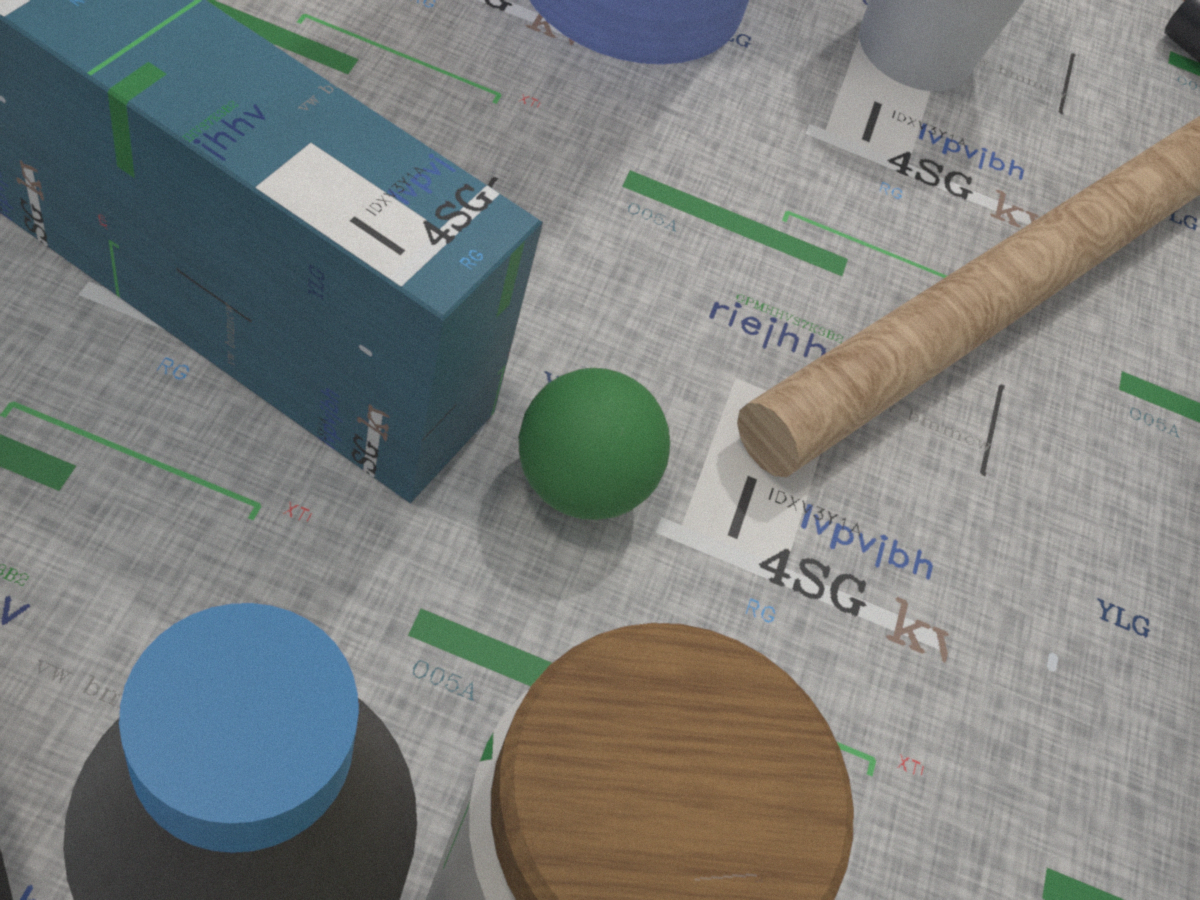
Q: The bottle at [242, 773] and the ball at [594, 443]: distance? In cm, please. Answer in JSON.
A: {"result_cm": 19.6}
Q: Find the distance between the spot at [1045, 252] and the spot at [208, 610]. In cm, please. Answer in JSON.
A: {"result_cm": 34.5}
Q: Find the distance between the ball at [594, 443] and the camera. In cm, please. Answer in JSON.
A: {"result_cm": 36.0}
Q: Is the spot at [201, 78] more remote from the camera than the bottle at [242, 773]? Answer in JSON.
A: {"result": true}
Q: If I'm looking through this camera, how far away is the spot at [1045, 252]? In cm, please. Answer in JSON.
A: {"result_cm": 45.2}
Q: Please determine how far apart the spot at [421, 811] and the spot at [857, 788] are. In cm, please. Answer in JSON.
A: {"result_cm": 11.6}
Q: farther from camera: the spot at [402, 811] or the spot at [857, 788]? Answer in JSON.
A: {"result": "spot at [857, 788]"}
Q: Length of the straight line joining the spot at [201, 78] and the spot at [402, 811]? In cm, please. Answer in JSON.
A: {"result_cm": 19.9}
